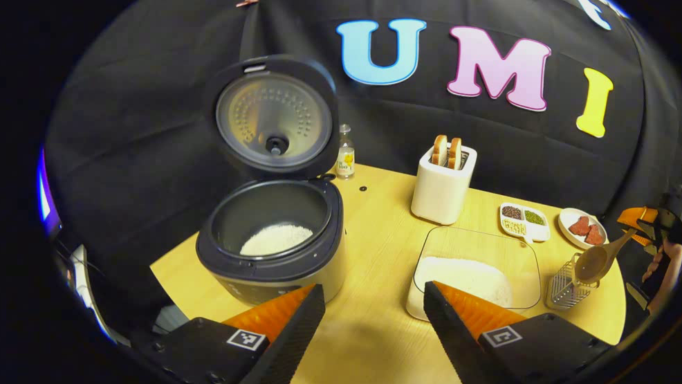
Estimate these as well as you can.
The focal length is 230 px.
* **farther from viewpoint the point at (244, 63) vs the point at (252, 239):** the point at (252, 239)
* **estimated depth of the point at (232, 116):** 32.4 cm
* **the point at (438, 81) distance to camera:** 58.0 cm
